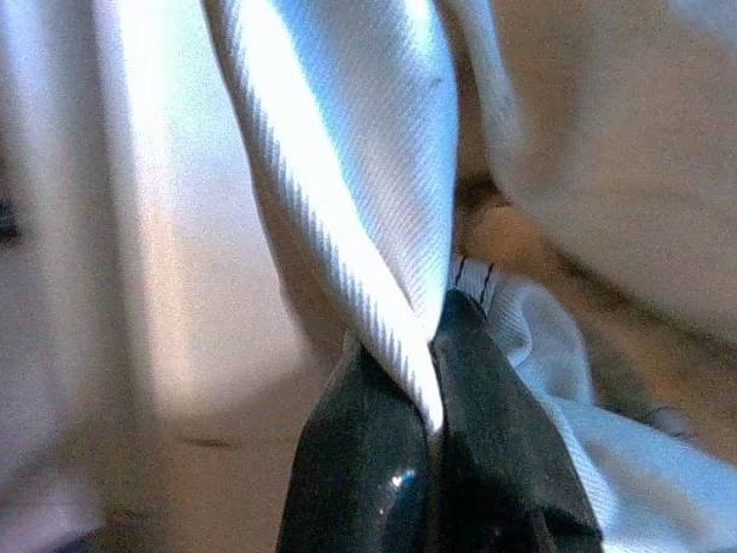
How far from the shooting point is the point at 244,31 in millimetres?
62

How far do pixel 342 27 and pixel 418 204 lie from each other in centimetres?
2.5

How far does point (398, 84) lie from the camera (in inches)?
2.53

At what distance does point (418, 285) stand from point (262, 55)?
3.6 cm

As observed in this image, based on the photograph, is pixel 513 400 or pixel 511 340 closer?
pixel 513 400

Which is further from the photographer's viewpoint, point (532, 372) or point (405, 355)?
point (532, 372)

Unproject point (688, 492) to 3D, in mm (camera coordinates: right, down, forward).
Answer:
(53, 36, 81)

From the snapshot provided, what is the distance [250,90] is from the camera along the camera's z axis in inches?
2.45

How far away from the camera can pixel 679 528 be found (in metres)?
0.079

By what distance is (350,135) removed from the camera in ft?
0.219

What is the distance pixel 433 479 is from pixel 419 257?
0.093 ft

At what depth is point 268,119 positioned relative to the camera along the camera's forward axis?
0.062 meters

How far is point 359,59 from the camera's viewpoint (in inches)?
2.54

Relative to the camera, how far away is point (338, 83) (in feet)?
0.215

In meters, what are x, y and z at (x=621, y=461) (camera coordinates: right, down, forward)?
(0.044, 0.032, 0.086)

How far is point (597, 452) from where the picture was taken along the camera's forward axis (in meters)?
0.087

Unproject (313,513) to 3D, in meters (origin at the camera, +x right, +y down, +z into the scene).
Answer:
(-0.006, 0.026, 0.054)

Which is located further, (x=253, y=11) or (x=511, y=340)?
(x=511, y=340)

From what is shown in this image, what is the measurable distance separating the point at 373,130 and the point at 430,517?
0.164ft

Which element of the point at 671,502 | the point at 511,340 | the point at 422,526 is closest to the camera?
the point at 422,526

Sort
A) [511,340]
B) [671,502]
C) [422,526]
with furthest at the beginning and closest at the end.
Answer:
[511,340]
[671,502]
[422,526]
